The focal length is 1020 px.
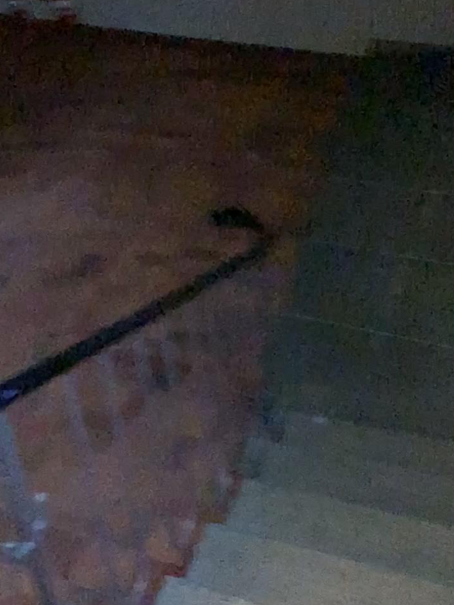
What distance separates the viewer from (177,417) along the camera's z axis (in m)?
4.56

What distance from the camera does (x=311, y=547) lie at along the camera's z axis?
9.70 ft

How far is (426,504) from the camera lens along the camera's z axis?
132 inches

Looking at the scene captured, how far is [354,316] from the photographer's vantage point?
468 centimetres

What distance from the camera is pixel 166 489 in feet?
13.8

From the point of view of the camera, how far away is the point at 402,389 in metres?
4.26

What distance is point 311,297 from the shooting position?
4.81m

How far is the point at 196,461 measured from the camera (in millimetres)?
4327
